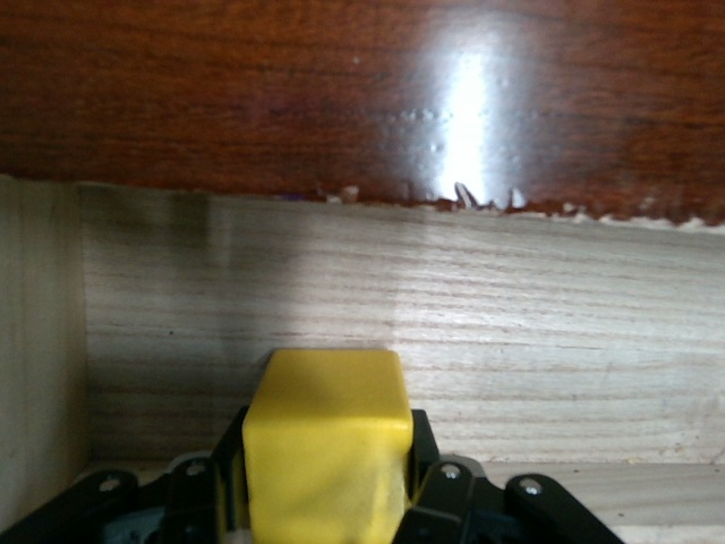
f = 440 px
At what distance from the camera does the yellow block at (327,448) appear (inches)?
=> 4.9 inches or so.
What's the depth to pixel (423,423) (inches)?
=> Depth: 5.6 inches.
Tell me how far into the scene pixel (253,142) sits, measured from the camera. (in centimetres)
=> The camera is 8.1 centimetres from pixel (253,142).
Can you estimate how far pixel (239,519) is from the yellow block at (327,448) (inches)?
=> I get 1.6 inches.
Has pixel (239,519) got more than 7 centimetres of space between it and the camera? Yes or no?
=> Yes
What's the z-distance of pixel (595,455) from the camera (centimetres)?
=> 20.0 centimetres from the camera.
